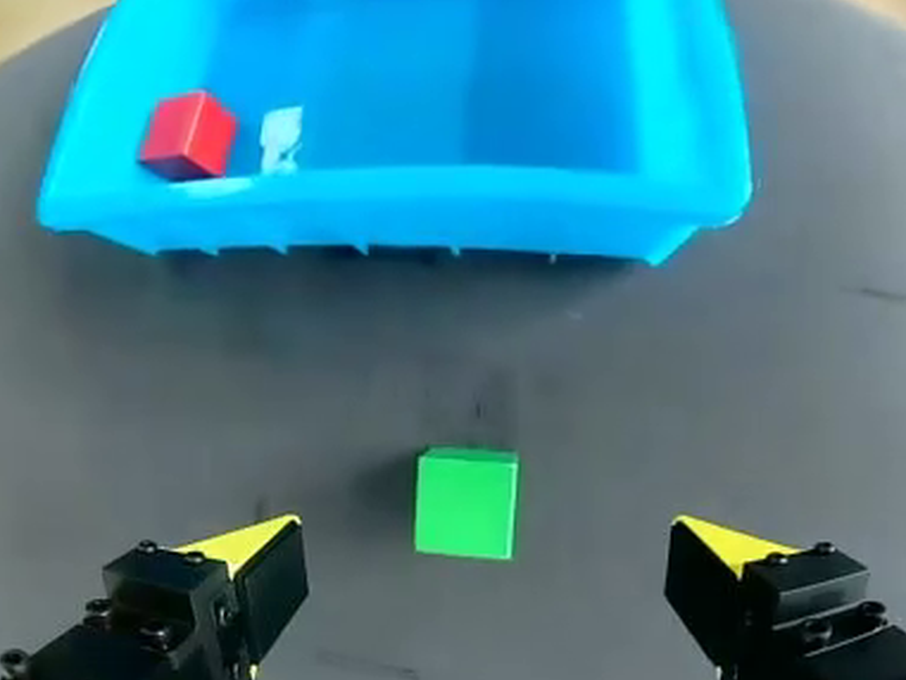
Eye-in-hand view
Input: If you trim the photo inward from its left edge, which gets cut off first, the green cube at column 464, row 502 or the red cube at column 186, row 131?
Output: the red cube
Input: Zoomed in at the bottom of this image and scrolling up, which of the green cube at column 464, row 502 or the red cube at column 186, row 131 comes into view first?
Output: the green cube
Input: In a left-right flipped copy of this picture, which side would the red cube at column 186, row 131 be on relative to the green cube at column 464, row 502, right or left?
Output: right
